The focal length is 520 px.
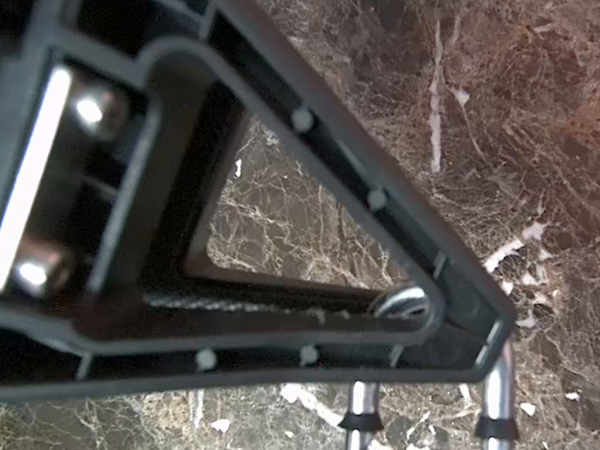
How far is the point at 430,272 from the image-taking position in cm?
8.3

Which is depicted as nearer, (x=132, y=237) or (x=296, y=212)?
(x=132, y=237)

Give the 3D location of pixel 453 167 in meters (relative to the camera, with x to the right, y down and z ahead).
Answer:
(0.079, -0.027, 0.258)

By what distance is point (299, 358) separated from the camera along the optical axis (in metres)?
0.088

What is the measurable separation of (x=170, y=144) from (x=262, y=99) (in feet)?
0.051

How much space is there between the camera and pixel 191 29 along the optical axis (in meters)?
0.075

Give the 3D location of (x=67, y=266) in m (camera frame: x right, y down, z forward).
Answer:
(-0.031, 0.006, 0.080)

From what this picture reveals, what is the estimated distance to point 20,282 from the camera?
0.077 meters

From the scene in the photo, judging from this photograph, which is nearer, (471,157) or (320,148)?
(320,148)

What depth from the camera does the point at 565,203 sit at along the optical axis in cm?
23.2

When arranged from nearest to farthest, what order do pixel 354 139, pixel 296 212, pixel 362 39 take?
pixel 354 139
pixel 296 212
pixel 362 39

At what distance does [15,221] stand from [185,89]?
0.027 m

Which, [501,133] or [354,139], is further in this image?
[501,133]

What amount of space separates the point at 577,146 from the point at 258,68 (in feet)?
0.704

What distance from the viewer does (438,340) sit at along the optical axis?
86 millimetres

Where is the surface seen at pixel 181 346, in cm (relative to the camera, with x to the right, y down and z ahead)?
(-1.7, 1.7, 8.3)

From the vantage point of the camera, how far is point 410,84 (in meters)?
0.283

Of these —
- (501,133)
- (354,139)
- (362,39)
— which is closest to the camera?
(354,139)

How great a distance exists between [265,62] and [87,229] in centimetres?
3.3

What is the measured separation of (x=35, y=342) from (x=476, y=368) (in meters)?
0.067

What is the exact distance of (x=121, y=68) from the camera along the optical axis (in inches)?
2.89

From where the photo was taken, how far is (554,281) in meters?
0.222

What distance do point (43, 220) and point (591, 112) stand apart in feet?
0.812
